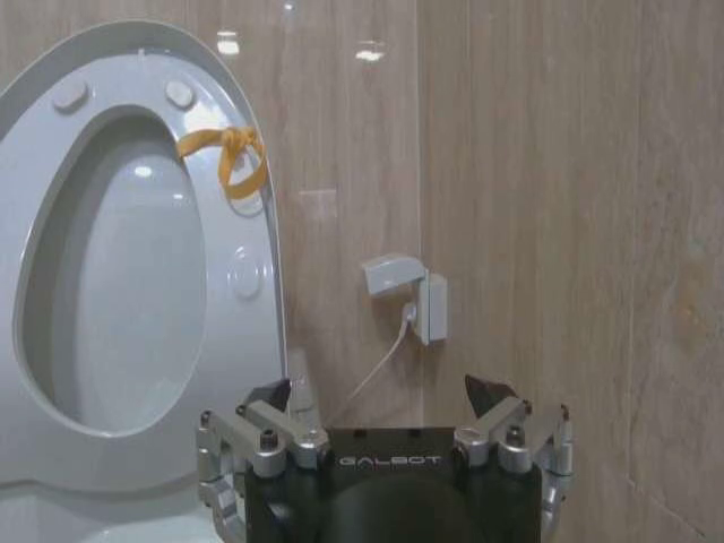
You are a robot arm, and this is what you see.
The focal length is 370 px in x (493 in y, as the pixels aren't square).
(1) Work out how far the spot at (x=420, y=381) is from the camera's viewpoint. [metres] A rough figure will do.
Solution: 0.75 metres.
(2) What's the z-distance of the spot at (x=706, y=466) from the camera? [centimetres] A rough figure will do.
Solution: 27 centimetres.
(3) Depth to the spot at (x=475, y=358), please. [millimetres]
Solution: 651 millimetres.
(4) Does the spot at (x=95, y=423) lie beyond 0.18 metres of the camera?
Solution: Yes.
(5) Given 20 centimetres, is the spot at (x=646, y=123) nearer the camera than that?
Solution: No.
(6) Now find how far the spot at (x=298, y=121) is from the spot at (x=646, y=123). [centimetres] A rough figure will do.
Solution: 58 centimetres.
